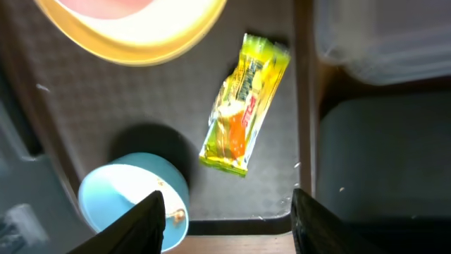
Q1. Looking at this frame, how far are the fingertips from the yellow-green snack wrapper at 243,123? Roughly is fine.
A1. 135 millimetres

Q2. Along the approach direction, how far must the gripper still advance to reach the black tray at 385,161? Roughly is fine.
A2. 121 millimetres

Q3. Tell me the horizontal and vertical moves to align the end effector with the yellow plate at 134,34. Roughly is fine.
A3. left 82 millimetres / up 60 millimetres

